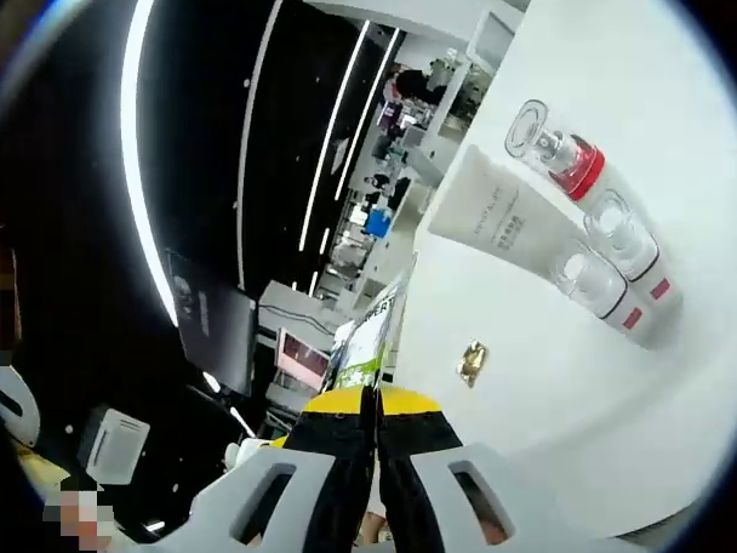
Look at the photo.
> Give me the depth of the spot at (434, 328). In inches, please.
23 in.
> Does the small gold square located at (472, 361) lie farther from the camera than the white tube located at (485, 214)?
Yes.
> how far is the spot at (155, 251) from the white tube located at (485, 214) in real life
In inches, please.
92 in.
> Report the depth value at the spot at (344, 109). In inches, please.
178 in.
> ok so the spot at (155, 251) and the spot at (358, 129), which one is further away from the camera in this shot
The spot at (358, 129).
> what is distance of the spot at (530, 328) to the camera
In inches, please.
10 in.
